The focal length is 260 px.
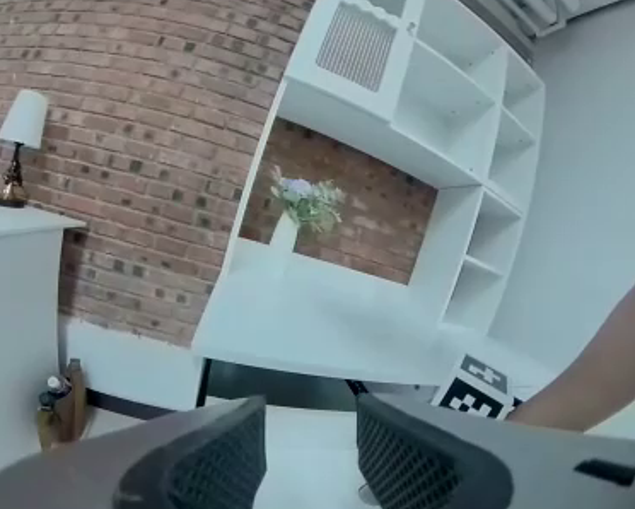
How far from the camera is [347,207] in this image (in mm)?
1011

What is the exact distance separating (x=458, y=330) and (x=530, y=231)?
768 millimetres

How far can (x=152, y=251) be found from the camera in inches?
32.84

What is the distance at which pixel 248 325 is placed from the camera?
0.369 metres

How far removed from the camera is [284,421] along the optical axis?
36.5cm

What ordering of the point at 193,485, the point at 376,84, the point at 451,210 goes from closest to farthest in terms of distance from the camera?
the point at 193,485 < the point at 376,84 < the point at 451,210

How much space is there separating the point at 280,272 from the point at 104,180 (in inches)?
28.19

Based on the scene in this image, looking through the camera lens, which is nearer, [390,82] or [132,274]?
[390,82]

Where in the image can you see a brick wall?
(108, 62)

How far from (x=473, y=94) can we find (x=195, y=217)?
3.632ft

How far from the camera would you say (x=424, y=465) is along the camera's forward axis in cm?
6.5

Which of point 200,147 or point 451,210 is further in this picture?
point 451,210

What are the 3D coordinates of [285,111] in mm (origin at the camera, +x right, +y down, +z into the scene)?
(-101, -466, 786)

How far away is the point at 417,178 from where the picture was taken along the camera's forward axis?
108.0 cm

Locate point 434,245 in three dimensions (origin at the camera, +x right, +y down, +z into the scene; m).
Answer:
(0.458, -0.041, 0.964)

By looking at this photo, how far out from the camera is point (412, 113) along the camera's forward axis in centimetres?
94.6

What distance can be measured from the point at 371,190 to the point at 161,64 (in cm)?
93.7

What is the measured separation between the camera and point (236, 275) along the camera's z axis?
64.5 cm
